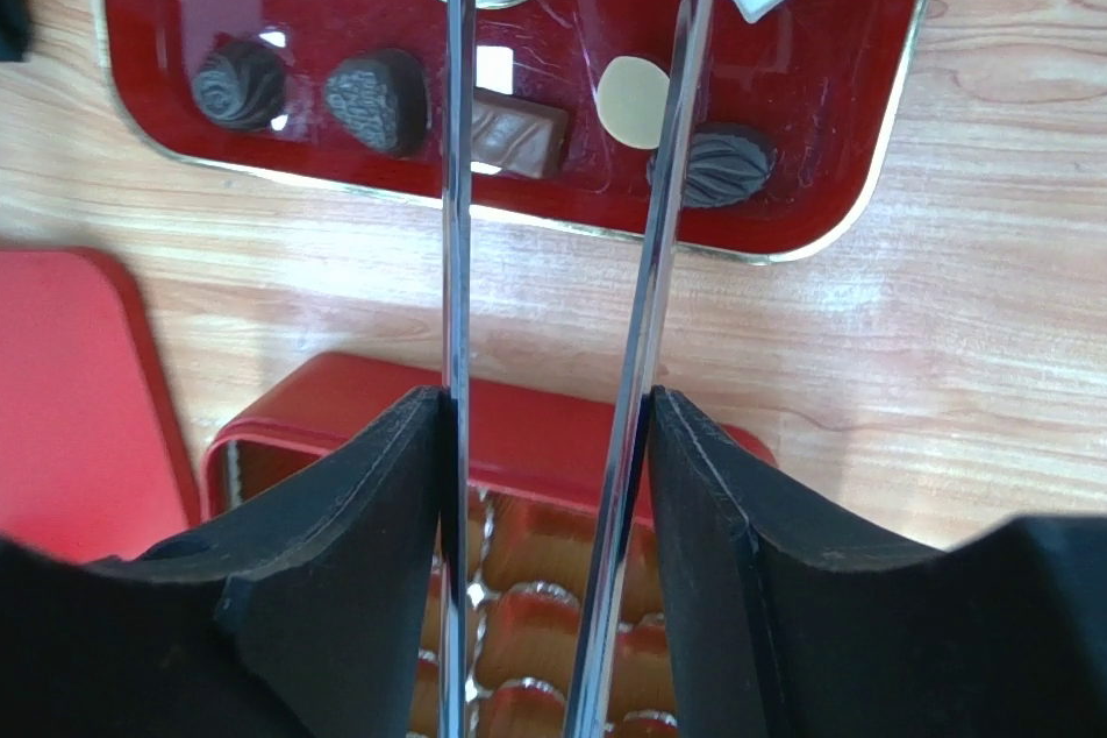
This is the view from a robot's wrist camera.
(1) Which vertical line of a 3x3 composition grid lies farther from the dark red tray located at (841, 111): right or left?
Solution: left
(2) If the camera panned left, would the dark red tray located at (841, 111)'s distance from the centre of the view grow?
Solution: yes
